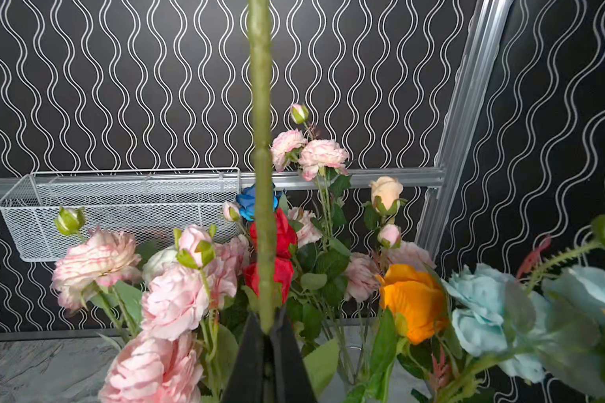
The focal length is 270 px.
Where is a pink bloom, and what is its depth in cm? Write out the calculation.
Position in the image: (150, 388)
Edge pixels: (106, 375), (201, 375)
Size in the image = 201 - 106 = 95 px
Physical size ≈ 6.7 cm
Distance from the camera = focal length × physical size / size in the image = 270 × 6.7 / 95 = 19.0 cm
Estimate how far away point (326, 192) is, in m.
0.427
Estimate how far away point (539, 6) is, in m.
0.385
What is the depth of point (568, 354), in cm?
14.6
